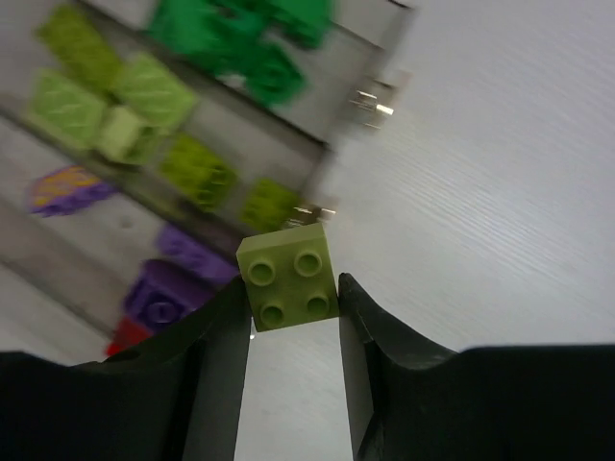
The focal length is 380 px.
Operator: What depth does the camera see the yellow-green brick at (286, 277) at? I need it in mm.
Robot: 132 millimeters
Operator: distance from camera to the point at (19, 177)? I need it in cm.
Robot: 28.3 centimeters
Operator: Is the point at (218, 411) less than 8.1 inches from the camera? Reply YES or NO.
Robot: YES
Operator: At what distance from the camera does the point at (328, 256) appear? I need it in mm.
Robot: 132 millimeters
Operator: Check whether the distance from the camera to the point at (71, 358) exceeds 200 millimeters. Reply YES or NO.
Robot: YES
